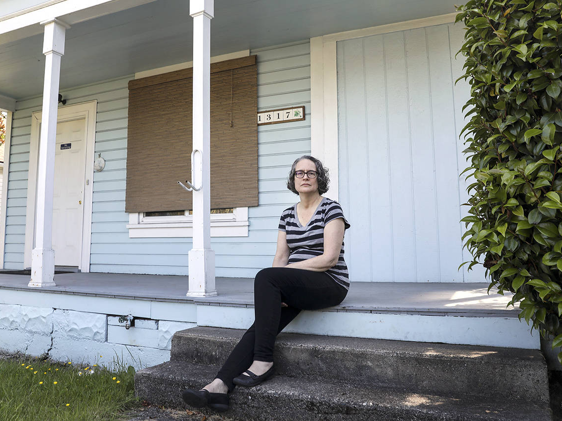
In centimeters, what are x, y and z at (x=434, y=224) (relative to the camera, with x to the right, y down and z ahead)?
(126, 12, 352)

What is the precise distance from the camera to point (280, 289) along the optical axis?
6.32 feet

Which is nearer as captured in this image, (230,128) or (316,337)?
(316,337)

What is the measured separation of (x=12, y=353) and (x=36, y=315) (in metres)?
0.41

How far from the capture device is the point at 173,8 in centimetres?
361

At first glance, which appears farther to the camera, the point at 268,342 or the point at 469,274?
the point at 469,274

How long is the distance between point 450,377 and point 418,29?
3.02m

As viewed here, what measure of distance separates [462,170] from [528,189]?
7.31 ft

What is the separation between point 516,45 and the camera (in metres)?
1.38

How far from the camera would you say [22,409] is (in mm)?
1982

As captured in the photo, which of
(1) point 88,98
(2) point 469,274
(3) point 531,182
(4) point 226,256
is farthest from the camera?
(1) point 88,98

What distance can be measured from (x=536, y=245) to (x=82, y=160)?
5.16m

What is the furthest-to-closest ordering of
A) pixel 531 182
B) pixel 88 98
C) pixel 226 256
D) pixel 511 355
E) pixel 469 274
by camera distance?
pixel 88 98
pixel 226 256
pixel 469 274
pixel 511 355
pixel 531 182

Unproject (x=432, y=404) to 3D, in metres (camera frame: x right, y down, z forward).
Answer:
(0.55, 0.71, 1.56)

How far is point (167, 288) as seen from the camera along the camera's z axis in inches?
127

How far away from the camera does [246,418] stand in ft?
5.81

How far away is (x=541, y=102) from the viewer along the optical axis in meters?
1.38

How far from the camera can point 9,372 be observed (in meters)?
2.68

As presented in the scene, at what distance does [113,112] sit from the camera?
200 inches

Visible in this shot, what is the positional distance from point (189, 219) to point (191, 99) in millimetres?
1268

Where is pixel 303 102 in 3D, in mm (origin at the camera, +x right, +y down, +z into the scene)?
(212, -1009, 4016)

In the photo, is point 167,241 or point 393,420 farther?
point 167,241

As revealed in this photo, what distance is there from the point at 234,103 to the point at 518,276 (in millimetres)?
3369
